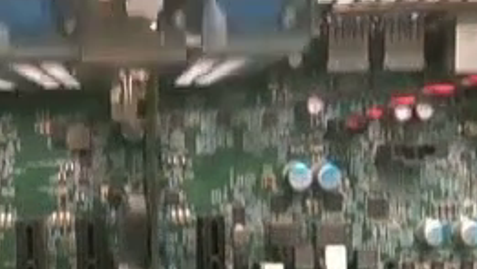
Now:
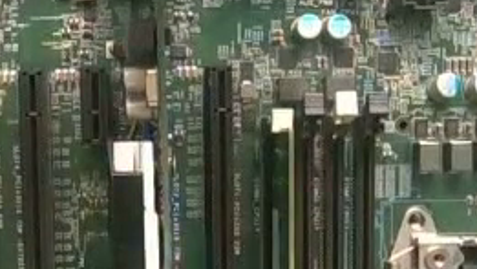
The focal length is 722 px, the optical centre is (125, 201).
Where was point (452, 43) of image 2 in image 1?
[439, 188]
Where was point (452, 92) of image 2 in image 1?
[438, 240]
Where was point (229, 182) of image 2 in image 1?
out of view
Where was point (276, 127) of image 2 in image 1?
out of view
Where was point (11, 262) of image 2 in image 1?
out of view
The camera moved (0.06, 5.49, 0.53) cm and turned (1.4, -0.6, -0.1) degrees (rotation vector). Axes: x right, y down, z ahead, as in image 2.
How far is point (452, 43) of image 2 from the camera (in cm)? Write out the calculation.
Match in image 1: (439, 188)
Lens distortion: small
Corrected for the turn = (439, 188) rotated by (-1.4, 0.6, 0.1) degrees = (448, 206)
Parallax in y = 206 - 43 = 163 px
Pixels from centre = 206 - 201 = 5 px
Depth = (focal length × move down - pixels from centre × move ahead) / parallax = (722 × 5.49 - 5 × 0.53) / 163 = (3963.78 - 2.65) / 163 = 3961.13 / 163 = 24.3 cm
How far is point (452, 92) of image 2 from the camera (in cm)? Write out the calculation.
Match in image 1: (438, 240)
Lens distortion: small
Corrected for the turn = (438, 240) rotated by (-1.4, 0.6, 0.1) degrees = (447, 258)
Parallax in y = 258 - 92 = 166 px
Pixels from centre = 258 - 201 = 57 px
Depth = (focal length × move down - pixels from centre × move ahead) / parallax = (722 × 5.49 - 57 × 0.53) / 166 = (3963.78 - 30.21) / 166 = 3933.57 / 166 = 23.7 cm
